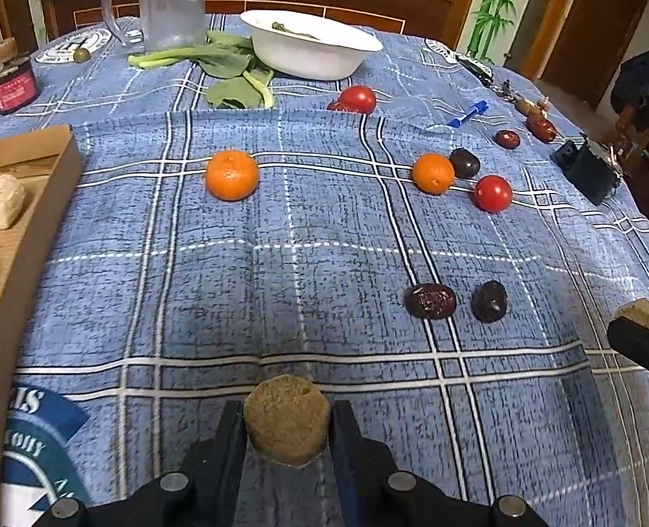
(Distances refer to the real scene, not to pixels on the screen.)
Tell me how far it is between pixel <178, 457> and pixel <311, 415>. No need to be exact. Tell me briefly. Just about 3in.
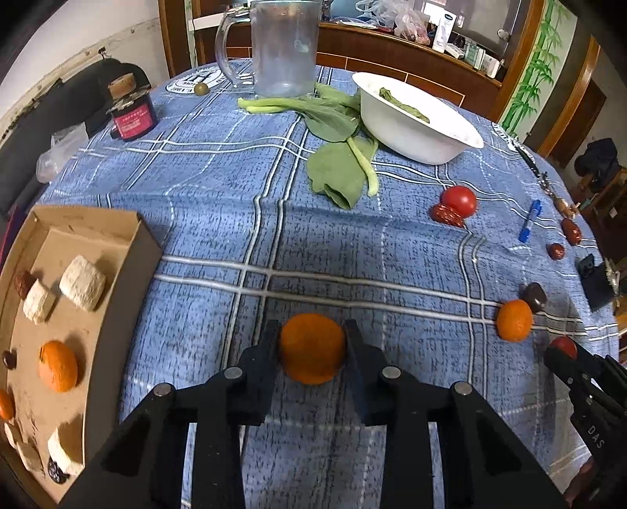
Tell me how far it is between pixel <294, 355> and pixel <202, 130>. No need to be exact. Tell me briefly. Just about 10in.
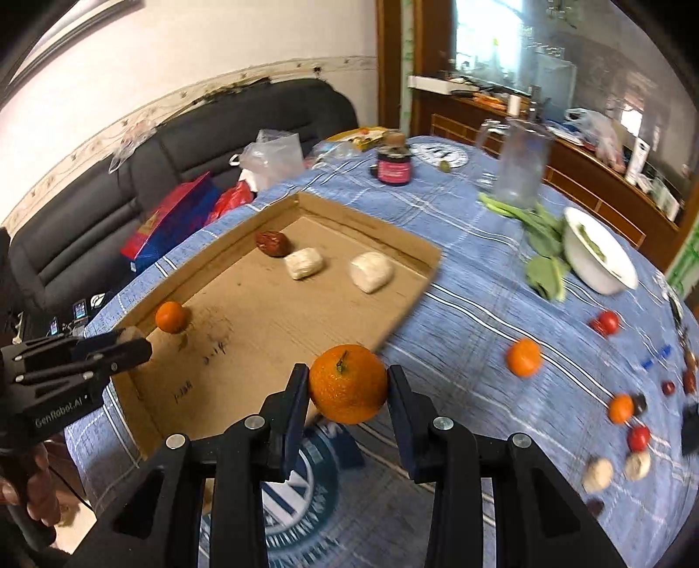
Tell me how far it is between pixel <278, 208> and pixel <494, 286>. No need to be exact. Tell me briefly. Just about 11in.
